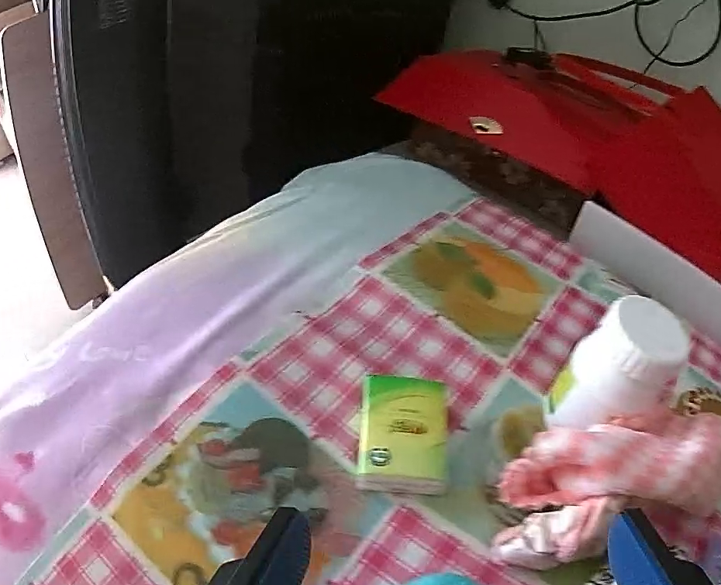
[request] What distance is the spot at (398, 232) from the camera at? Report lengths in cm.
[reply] 39.9 cm
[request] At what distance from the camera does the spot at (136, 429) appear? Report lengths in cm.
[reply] 24.7 cm
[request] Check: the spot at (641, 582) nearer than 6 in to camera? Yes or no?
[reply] yes
